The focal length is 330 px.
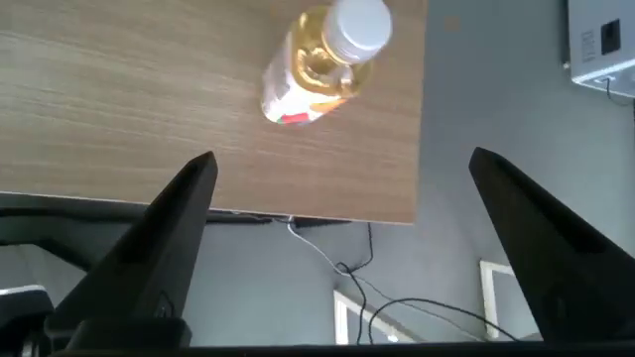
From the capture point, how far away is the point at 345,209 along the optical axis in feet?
1.221

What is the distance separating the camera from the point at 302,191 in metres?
0.352

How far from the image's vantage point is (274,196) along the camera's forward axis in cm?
34.0

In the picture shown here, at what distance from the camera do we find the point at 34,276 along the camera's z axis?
0.668m

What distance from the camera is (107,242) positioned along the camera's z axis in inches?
33.48

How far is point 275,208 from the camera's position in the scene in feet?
1.121
